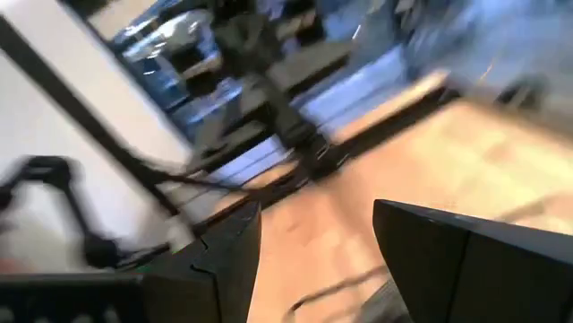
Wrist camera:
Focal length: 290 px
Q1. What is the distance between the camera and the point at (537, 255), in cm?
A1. 4.7 centimetres.

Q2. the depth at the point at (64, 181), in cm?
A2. Close to 71.3 centimetres.

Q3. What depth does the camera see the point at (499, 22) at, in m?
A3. I'd estimate 2.890 metres.

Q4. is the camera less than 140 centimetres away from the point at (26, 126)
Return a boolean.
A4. False

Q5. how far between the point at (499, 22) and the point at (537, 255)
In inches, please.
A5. They're about 148.8 inches apart.

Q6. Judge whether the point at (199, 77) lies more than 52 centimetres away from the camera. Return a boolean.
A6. False

